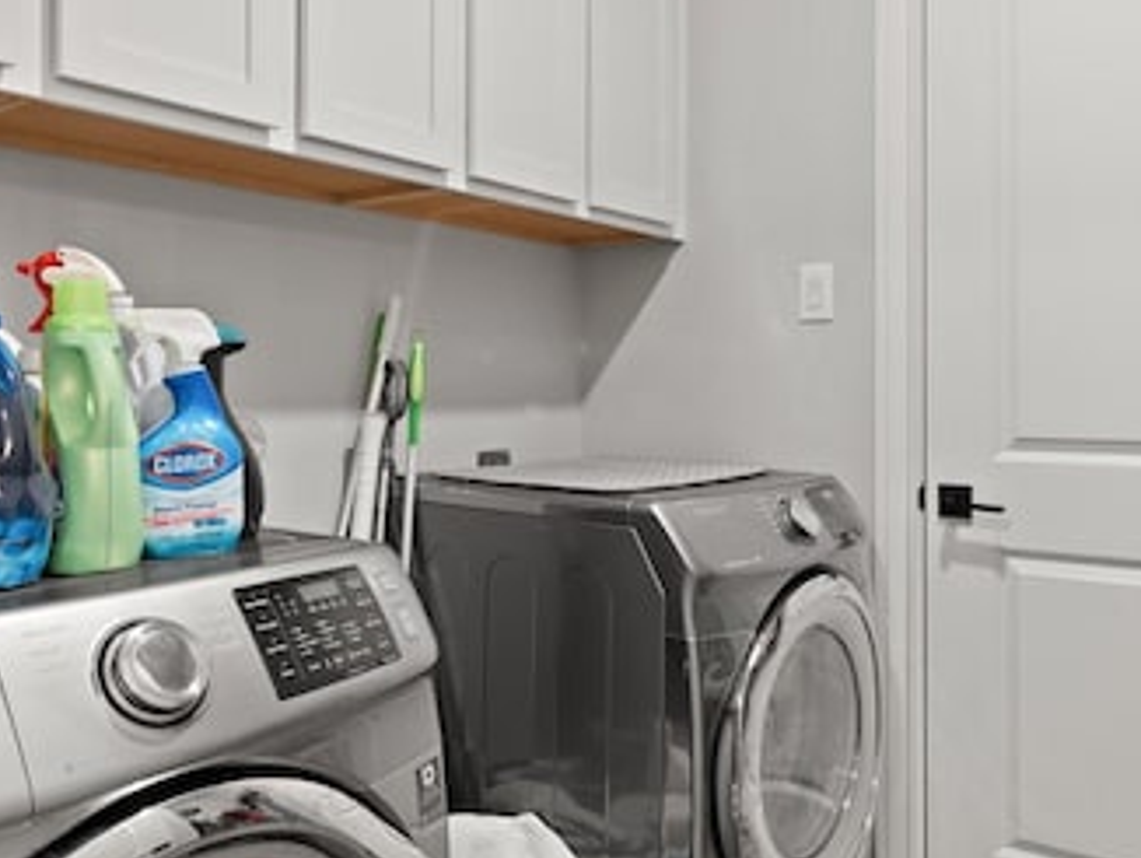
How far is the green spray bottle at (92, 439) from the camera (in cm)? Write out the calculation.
Edge pixels: (80, 267), (98, 573)
Actual size ≈ 32.2 cm
Apparent size = √((98 − 80)² + (573 − 267)²) = 307 px
Focal length ≈ 1110 px
Distance from the camera = focal length × actual size / apparent size = 1110 × 32.2 / 307 = 116.4 cm
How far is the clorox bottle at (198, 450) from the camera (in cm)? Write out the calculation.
Edge pixels: (186, 309), (199, 556)
Actual size ≈ 28.4 cm
Apparent size = √((199 − 186)² + (556 − 309)²) = 247 px
Distance from the camera = focal length × actual size / apparent size = 1110 × 28.4 / 247 = 127.6 cm
